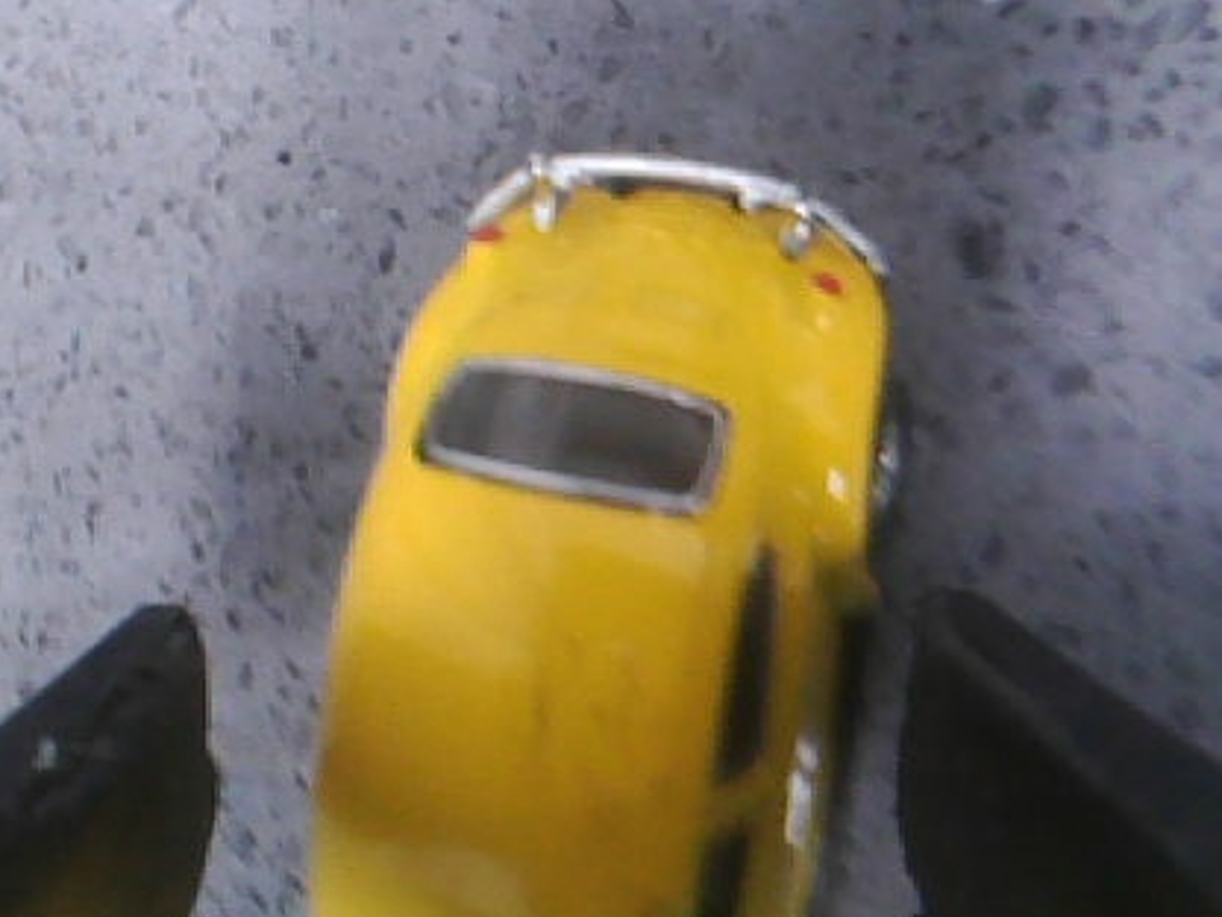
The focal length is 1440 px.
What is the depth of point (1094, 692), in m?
0.10
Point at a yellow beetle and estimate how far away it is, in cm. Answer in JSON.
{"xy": [641, 457], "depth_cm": 11.2}
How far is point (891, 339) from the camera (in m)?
0.14
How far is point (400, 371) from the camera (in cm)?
12.8
